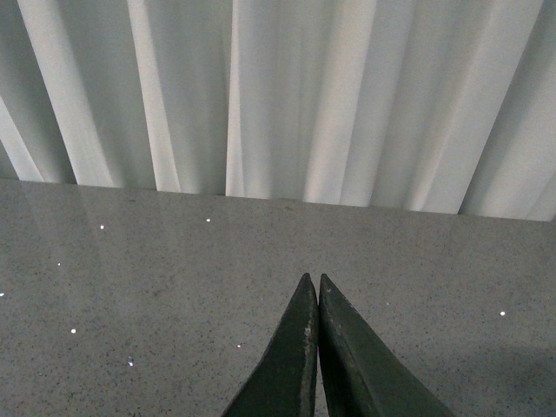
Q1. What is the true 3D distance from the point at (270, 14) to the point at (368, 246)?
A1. That's roughly 0.366 metres.

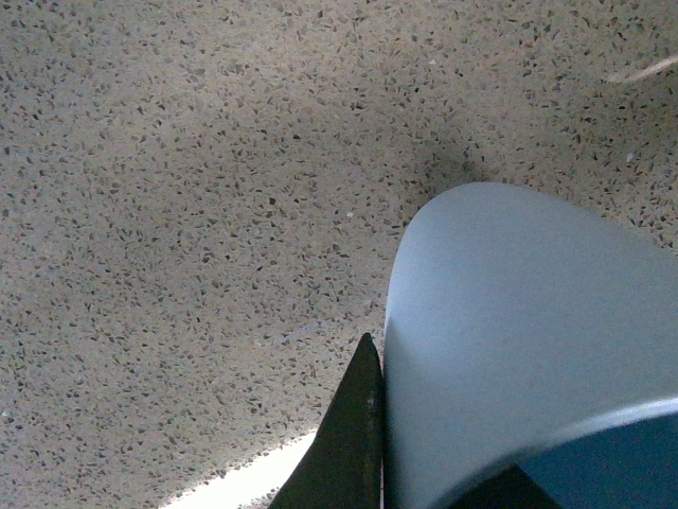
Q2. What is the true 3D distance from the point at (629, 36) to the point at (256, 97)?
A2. That's roughly 0.137 metres.

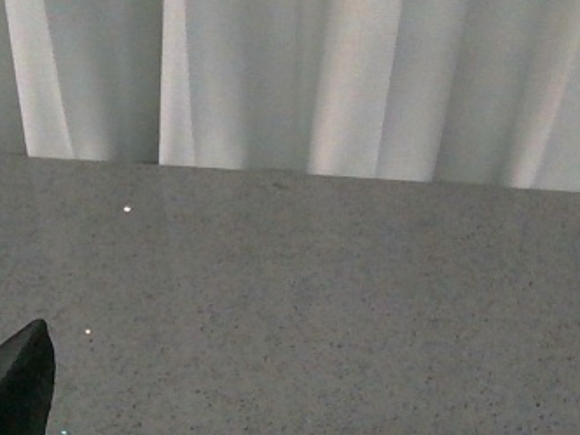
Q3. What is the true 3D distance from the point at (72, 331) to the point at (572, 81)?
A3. That's roughly 0.467 metres.

